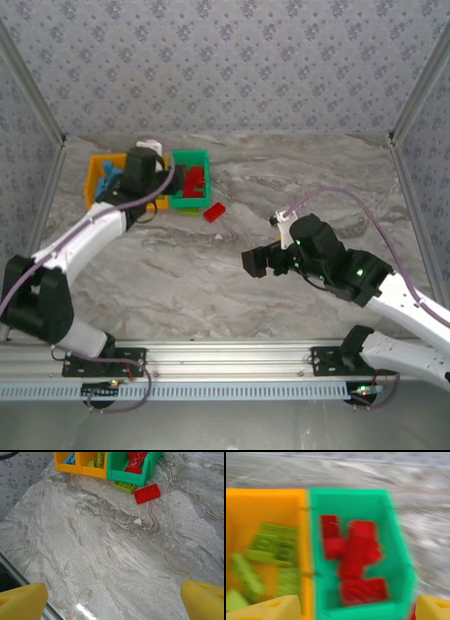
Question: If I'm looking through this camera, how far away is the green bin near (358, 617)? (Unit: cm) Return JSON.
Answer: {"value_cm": 23.8}

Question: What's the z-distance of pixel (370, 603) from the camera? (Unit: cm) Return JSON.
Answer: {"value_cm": 25.8}

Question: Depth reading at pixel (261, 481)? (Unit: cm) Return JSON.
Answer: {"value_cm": 37.3}

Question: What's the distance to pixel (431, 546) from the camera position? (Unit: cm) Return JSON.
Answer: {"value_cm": 34.4}

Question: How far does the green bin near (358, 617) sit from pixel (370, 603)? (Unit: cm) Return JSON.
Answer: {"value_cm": 2.9}

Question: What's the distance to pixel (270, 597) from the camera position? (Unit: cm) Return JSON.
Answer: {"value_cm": 27.4}

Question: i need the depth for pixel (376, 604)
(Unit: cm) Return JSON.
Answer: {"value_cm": 24.3}

